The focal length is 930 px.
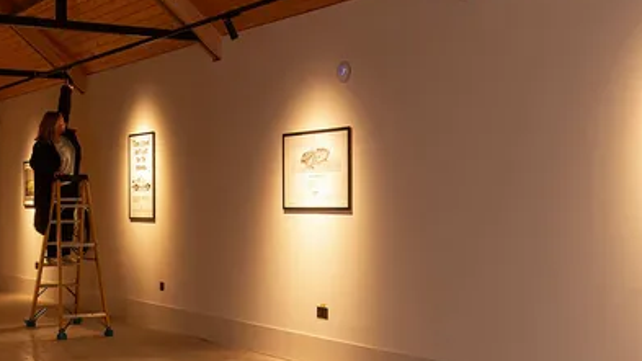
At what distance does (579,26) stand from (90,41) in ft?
20.5

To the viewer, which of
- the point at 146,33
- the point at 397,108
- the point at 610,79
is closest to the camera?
the point at 610,79

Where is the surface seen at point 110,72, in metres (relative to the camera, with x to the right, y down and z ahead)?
(-2.51, -1.29, 10.93)

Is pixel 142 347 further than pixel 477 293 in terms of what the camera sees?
Yes

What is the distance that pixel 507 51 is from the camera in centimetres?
612

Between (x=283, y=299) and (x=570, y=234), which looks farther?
(x=283, y=299)

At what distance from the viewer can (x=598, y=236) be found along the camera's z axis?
557cm

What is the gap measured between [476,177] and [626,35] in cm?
136

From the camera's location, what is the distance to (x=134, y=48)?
9942mm

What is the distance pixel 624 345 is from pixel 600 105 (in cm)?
136

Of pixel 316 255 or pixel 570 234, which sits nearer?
pixel 570 234

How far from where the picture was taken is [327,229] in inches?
300

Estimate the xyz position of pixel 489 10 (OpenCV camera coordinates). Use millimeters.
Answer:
(1075, -1097, 6250)

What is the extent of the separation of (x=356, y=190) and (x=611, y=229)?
2283 millimetres

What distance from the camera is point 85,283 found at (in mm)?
11247

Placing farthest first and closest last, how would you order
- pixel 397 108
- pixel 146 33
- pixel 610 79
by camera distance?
pixel 146 33 > pixel 397 108 > pixel 610 79

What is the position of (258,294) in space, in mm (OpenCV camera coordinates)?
(-568, 1040, 8426)

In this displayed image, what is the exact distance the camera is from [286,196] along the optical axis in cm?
806

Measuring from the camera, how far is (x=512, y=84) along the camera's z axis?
240 inches

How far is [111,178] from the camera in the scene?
10.8 metres

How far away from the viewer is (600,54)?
5.57 meters

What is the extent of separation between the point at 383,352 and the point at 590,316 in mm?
1850

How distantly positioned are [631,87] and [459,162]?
136 cm
